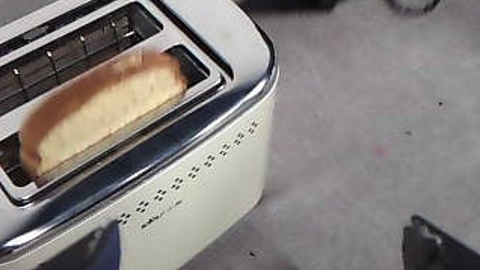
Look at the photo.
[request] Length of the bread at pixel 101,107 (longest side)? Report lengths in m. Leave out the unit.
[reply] 0.109
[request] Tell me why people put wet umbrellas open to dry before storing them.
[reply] Letting them dry helps prevent mold, bad smells and rust.
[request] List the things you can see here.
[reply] A toaster, a slice of bread, a gray surface, dark gripper tips, and some dark objects at the top edge.
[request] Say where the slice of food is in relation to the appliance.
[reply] In one of its slots
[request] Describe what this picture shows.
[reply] A slice of bread sticks out of one slot of a cream and silver toaster on a gray surface, with dark gripper tips at the lower edge.
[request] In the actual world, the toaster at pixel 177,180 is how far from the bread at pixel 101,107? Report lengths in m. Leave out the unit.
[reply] 0.073
